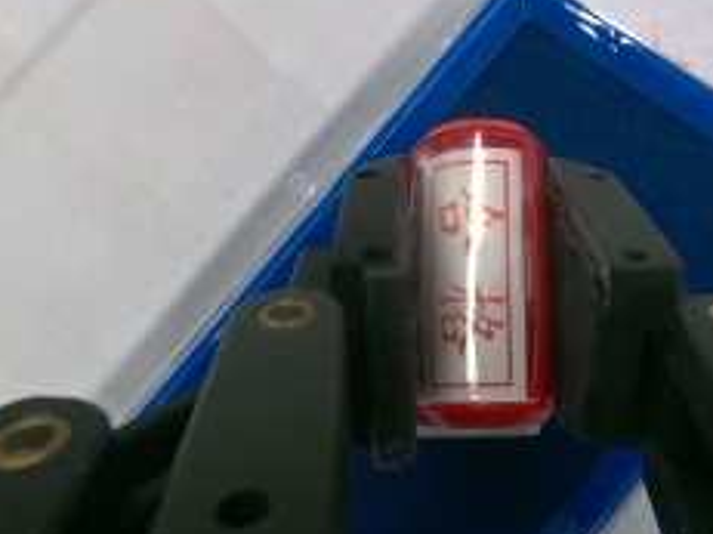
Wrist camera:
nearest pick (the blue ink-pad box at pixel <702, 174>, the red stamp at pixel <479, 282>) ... The red stamp.
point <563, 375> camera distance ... 9.6 cm.
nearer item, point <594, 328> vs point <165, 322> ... Point <594, 328>.
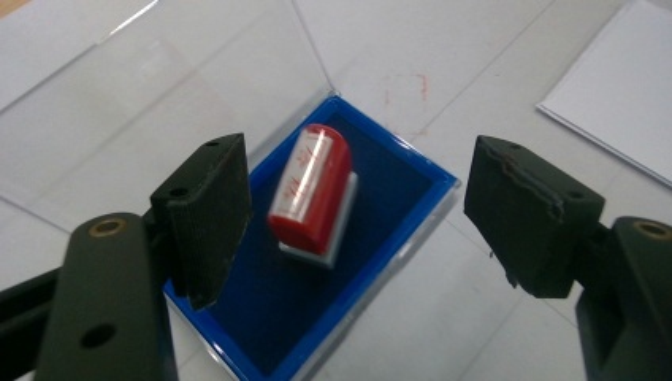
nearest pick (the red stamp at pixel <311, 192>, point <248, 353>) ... The red stamp at pixel <311, 192>.
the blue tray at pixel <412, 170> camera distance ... 17.4 cm.
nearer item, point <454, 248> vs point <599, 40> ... Point <454, 248>.
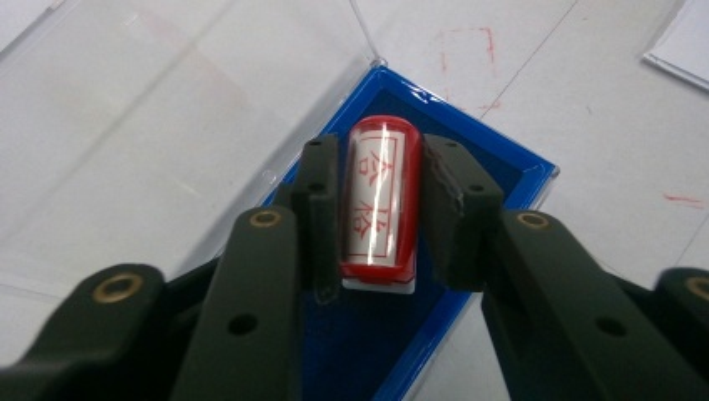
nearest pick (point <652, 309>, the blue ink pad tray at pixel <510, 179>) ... Point <652, 309>.
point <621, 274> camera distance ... 13.8 cm.
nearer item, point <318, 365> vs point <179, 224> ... Point <318, 365>.
